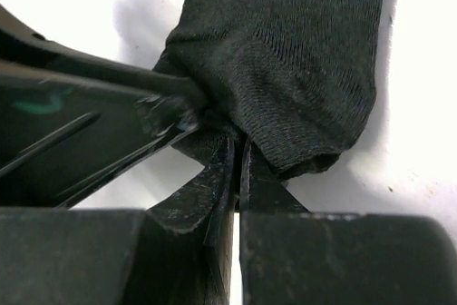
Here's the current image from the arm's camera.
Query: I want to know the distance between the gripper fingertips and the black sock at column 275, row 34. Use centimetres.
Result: About 4.9 centimetres.
